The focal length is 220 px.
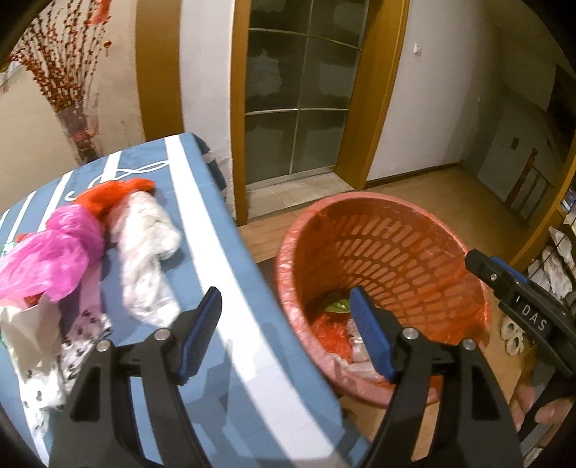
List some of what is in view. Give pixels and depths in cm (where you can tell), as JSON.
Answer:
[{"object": "white patterned bag", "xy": [72, 353]}, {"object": "striped table", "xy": [202, 216], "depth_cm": 23.2}, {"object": "basket", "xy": [360, 202], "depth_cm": 30.2}, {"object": "pink bag", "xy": [54, 252]}, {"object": "red bag", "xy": [115, 191], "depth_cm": 18.1}]

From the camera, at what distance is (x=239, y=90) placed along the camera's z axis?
29.09 inches

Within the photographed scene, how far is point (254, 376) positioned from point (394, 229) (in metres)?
0.301

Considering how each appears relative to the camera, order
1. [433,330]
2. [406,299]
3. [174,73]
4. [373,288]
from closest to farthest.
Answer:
[433,330]
[406,299]
[373,288]
[174,73]

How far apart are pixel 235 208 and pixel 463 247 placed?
109.7 cm

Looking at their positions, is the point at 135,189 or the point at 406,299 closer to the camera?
the point at 135,189

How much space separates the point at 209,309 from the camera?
94mm

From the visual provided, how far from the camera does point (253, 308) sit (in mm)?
167

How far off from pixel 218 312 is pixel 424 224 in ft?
1.049

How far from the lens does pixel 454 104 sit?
1555 mm

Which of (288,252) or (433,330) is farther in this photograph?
(433,330)

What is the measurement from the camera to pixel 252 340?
0.148 m

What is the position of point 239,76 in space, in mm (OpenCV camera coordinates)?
(-185, -625, 692)

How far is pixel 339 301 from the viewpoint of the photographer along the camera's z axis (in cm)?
42.4

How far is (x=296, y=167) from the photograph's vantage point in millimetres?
1610

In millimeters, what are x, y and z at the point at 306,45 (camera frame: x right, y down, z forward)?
(118, -1111, 935)

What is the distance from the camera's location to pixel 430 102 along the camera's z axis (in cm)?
136.9

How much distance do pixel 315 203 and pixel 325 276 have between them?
0.547ft
